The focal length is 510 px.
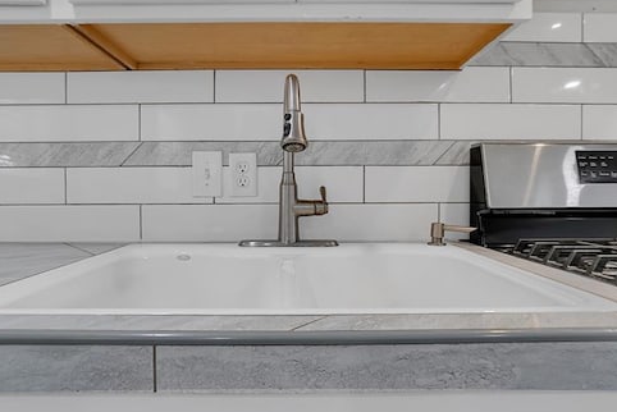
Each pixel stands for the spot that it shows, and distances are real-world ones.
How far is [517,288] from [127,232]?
2.78 feet

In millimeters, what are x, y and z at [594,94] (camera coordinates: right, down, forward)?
(681, -267, 1220)

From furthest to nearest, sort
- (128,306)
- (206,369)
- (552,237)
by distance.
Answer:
1. (552,237)
2. (128,306)
3. (206,369)

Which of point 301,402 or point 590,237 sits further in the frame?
point 590,237

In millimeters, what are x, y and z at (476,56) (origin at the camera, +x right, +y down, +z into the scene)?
(363, -323, 1096)

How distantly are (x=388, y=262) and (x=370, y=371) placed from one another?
0.56 meters

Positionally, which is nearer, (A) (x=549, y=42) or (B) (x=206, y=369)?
(B) (x=206, y=369)

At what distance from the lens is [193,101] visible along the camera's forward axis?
116 cm

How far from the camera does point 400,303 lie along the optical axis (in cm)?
97

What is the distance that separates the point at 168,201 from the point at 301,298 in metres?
0.44

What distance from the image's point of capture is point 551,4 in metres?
1.20

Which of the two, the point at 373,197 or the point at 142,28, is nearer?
the point at 142,28

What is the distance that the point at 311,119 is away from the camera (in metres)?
1.18

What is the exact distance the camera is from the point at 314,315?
533 mm

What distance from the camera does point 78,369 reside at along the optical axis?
48 centimetres

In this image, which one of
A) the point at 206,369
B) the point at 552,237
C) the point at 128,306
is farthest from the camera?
the point at 552,237

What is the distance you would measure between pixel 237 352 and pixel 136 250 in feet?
2.09

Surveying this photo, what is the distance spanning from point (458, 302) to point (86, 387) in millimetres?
635

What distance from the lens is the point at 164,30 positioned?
92cm

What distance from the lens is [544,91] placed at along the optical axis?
121 cm

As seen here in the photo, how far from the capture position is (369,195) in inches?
46.9

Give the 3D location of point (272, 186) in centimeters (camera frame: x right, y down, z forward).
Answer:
(-9, -5, 118)

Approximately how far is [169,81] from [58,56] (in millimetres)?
238
